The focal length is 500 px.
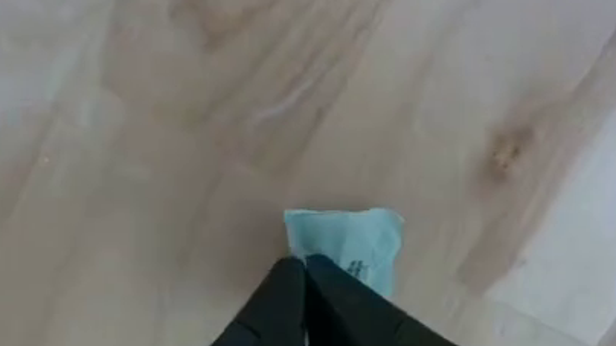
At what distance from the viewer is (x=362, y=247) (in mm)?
111

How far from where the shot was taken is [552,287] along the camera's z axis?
0.431ft

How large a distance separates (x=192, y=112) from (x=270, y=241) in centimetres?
3.3

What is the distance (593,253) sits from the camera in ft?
0.433

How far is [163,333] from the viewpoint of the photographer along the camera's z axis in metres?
0.108

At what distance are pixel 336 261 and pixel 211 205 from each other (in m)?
0.030

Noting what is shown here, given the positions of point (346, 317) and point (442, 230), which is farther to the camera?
point (442, 230)

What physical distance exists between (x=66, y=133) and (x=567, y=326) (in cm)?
13.2

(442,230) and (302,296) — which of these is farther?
(442,230)

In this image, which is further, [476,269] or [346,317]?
[476,269]

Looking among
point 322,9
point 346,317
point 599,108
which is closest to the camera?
point 346,317

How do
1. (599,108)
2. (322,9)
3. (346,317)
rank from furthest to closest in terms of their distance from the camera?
(599,108), (322,9), (346,317)

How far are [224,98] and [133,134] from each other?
0.065 ft

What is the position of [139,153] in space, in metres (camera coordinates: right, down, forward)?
(-0.035, -0.004, 0.098)

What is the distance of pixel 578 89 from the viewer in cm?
12.0

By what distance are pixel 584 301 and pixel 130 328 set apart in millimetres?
115

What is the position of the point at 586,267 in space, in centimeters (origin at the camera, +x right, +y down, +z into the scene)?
(7.0, 2.4, 13.2)

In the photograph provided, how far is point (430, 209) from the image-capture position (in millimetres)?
117

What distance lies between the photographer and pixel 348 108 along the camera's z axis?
0.351 feet

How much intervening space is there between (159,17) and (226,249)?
50mm

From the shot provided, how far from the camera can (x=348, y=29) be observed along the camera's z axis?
0.103m

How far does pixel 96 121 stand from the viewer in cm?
9.4

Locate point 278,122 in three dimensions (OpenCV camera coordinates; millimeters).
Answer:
(-7, -10, 104)
